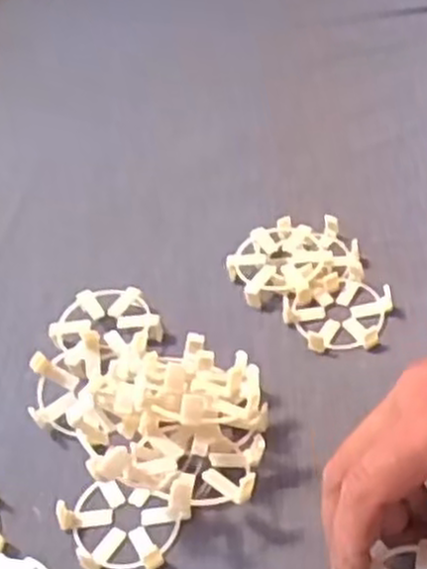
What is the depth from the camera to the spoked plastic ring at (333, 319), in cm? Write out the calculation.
Edges: (282, 314), (394, 308)
Physical size parallel to the image plane ~ 6.6 cm
Size in the image = sqrt((394 - 282)**2 + (314 - 308)**2) = 112 px
Focal length ~ 790 px
Depth = focal length * physical size / size in the image = 790 * 6.6 / 112 = 46.6 cm
